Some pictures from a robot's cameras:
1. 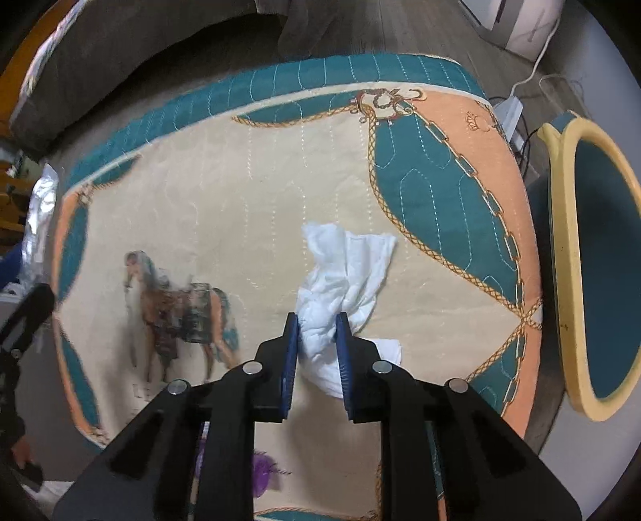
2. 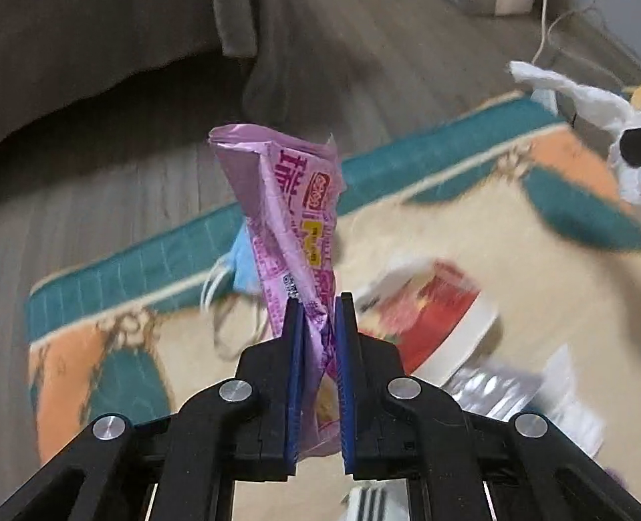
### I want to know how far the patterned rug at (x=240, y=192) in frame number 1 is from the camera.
15.1cm

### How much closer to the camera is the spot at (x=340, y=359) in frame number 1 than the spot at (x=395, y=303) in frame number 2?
14.0cm

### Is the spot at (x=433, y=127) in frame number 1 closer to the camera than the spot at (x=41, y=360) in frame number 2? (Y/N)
Y

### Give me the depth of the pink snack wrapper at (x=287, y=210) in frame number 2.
12.0cm

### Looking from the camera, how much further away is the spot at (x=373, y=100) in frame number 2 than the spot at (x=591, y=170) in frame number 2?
42.2cm

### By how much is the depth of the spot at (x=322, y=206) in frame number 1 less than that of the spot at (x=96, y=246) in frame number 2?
46.3cm

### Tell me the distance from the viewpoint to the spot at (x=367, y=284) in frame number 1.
12.5cm

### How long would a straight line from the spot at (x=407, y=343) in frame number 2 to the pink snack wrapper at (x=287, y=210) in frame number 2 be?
14.0cm

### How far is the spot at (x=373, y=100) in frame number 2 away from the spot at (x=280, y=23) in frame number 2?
22.4cm

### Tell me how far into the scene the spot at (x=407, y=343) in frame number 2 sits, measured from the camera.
23.1cm

